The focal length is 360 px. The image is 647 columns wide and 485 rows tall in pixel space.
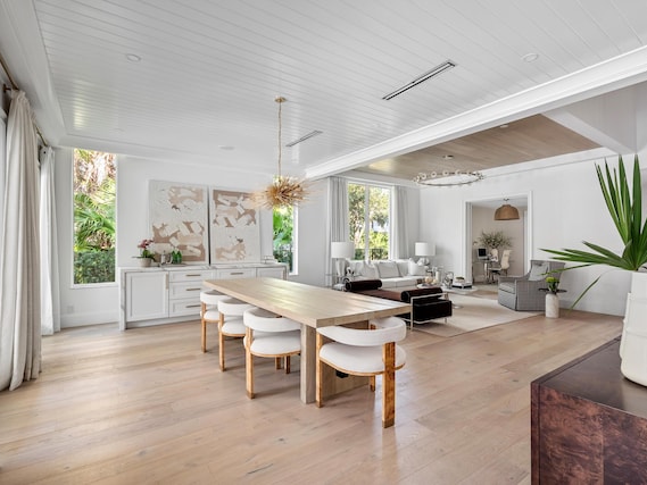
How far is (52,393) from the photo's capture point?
2.96 m

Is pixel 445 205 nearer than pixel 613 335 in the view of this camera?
No

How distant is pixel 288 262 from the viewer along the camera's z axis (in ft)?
23.9

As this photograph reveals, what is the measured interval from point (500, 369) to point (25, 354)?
4.30 metres

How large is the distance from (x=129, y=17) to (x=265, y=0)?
91 centimetres

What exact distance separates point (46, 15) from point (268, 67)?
1478 millimetres

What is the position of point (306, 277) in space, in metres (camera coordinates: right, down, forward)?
(-0.35, 0.72, 7.41)

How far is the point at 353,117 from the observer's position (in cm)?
415

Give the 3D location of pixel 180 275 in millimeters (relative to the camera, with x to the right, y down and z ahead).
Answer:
(-2150, 494, 5447)

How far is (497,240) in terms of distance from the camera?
1119cm

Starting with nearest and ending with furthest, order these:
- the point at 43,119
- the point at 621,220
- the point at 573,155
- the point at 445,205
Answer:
the point at 621,220 → the point at 43,119 → the point at 573,155 → the point at 445,205

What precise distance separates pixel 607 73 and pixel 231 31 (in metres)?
2.96

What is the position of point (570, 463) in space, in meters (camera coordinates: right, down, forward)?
(0.81, 0.73, 1.18)

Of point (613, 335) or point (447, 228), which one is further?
point (447, 228)

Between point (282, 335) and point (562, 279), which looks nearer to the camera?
point (282, 335)

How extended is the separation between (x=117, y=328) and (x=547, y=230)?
7566 millimetres

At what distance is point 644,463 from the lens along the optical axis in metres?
1.03

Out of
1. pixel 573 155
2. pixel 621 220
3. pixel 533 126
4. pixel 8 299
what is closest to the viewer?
pixel 621 220

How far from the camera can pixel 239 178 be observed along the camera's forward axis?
21.6ft

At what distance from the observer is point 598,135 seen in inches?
187

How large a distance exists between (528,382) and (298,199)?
9.09 ft

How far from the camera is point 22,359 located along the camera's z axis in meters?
3.08

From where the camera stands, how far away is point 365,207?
28.1ft
